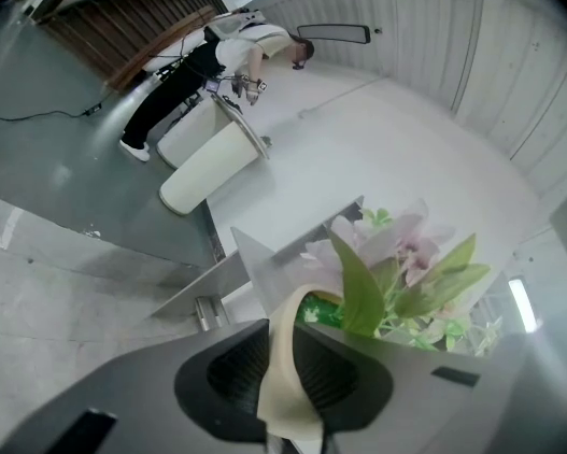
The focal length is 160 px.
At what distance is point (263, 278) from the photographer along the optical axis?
1.921 ft

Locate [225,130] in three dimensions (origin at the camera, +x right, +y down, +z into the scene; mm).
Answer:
(-371, -636, 958)

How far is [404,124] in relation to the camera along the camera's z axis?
1096 millimetres

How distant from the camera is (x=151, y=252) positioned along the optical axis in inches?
26.12

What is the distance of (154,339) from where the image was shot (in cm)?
59.1

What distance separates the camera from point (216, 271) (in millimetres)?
650

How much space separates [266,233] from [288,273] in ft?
1.05

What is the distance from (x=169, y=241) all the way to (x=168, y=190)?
0.39 metres

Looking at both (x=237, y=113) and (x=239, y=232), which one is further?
(x=237, y=113)

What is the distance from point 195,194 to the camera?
3.421 feet

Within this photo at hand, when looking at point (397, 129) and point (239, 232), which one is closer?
point (239, 232)

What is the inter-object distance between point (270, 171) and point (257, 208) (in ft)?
1.12

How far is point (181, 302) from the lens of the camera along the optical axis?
71.2 centimetres

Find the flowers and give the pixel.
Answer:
(394, 260)

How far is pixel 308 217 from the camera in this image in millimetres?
1048

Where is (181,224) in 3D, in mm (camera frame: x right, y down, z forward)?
(-716, -31, 1027)

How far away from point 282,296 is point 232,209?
0.88m
